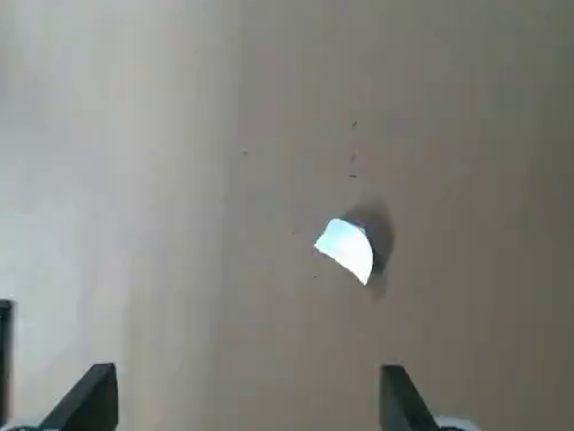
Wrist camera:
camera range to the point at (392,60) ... 48.6 centimetres.
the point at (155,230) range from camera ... 50.1 centimetres.
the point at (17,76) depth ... 49.3 centimetres.
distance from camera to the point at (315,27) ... 48.5 centimetres.
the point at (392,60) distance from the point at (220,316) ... 34.1 centimetres.
